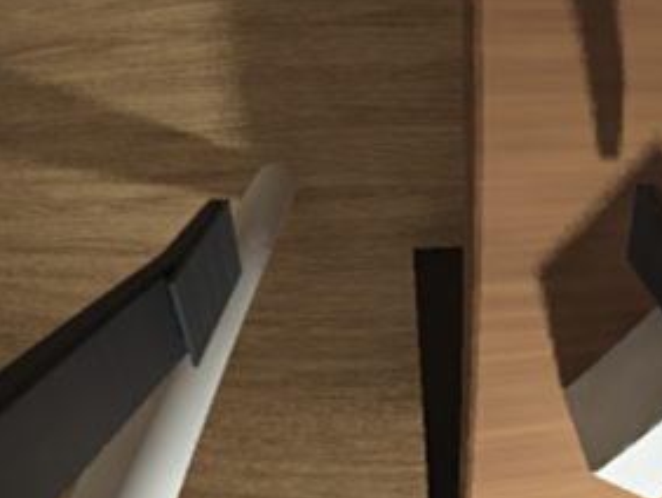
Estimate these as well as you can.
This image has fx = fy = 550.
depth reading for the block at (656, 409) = 0.14 metres
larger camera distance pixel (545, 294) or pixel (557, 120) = Pixel (545, 294)
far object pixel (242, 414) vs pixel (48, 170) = Pixel (242, 414)
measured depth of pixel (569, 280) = 0.16 metres
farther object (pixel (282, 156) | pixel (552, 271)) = Pixel (282, 156)
